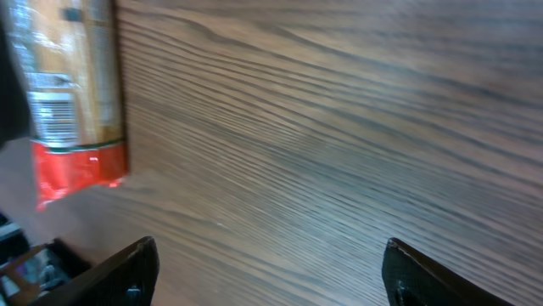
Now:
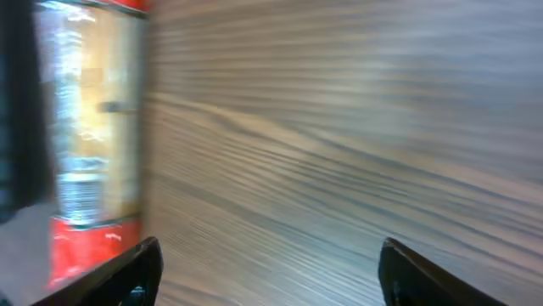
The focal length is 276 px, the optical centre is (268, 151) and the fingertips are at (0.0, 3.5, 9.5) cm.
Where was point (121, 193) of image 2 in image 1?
[97, 116]
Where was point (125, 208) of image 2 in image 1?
[106, 133]
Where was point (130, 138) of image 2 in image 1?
[101, 55]
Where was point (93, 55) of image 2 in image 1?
out of view
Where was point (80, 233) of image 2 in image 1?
[60, 156]
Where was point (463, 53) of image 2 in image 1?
out of view
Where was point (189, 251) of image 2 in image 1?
[173, 176]
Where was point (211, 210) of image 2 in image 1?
[194, 133]
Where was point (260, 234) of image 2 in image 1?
[246, 157]
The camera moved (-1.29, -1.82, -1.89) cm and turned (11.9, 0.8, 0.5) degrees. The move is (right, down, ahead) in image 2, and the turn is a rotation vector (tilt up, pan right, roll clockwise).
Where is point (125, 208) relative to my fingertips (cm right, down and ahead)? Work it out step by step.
Same point in image 1: (106, 133)
Lens distortion: small
Corrected for the turn = (106, 133) rotated by (-11.9, -0.8, -0.5) degrees = (99, 192)
Parallax in x = 99 - 125 = -26 px
Pixels from centre = 99 - 268 = -169 px
Depth = (focal length * move right - pixels from centre * move ahead) / parallax = (276 * (-1.29) - (-169) * (-1.89)) / (-26) = (-356.04 - 319.41) / (-26) = -675.45 / (-26) = 26.0 cm
Right of the camera = (x - centre x) * depth / focal length = (125 - 268) * 26.0 / 276 = -13.5 cm
Down from the camera = (y - centre y) * depth / focal length = (208 - 151) * 26.0 / 276 = 5.4 cm
Offset = (right, down, depth) - fingertips = (-13.5, 5.4, 26.0) - (0.0, 3.5, 9.5) = (-13.5, 1.9, 16.5) cm
Between the fingers? no
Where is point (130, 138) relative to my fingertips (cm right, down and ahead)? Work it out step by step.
Same point in image 1: (101, 55)
Lens distortion: small
Corrected for the turn = (101, 55) rotated by (-11.9, -0.8, -0.5) degrees = (103, 117)
Parallax in x = 103 - 130 = -27 px
Pixels from centre = 103 - 268 = -165 px
Depth = (focal length * move right - pixels from centre * move ahead) / parallax = (276 * (-1.29) - (-165) * (-1.89)) / (-27) = (-356.04 - 311.85) / (-27) = -667.89 / (-27) = 24.7 cm
Right of the camera ~ -12.5 cm
Down from the camera ~ -1.1 cm
Offset = (right, down, depth) - fingertips = (-12.5, -1.1, 24.7) - (0.0, 3.5, 9.5) = (-12.5, -4.6, 15.2) cm
Between the fingers? no
